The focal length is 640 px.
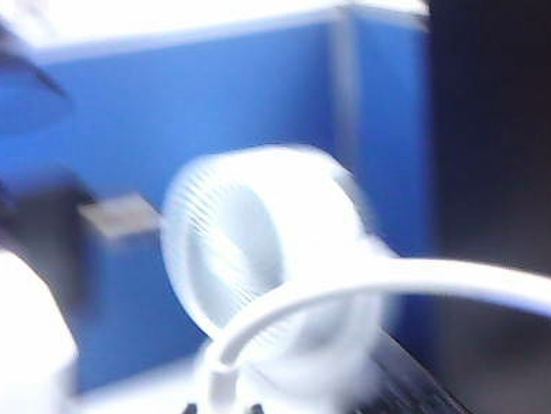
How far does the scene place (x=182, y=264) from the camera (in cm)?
71.7

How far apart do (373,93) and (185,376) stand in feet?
1.407

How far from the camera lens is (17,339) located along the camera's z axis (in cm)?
15.4

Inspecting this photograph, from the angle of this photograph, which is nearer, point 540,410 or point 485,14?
point 485,14

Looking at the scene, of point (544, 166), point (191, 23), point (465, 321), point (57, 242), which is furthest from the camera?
point (191, 23)

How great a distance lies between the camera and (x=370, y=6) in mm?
743

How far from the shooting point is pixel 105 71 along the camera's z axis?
699 mm

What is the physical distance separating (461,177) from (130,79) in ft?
1.386

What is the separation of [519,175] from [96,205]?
0.814ft

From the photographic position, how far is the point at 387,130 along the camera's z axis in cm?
77.6

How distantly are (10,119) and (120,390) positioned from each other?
1.196 ft

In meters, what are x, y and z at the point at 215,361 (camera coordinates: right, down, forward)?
(-0.009, 0.023, 0.098)

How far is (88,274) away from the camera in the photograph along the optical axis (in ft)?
0.755

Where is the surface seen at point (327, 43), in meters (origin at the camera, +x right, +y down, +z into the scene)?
(0.066, -0.209, 0.806)

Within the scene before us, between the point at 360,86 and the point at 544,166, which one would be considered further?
the point at 360,86

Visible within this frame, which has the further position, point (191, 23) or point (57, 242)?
point (191, 23)

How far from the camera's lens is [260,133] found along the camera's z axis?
0.803 metres

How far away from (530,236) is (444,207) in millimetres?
83

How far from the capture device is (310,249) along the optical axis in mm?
625

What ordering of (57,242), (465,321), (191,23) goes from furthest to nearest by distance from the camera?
1. (191,23)
2. (465,321)
3. (57,242)

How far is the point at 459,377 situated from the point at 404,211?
30.8cm

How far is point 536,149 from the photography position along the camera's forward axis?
0.356 m

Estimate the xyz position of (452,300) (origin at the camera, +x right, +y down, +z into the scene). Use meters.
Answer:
(0.131, 0.069, 0.478)
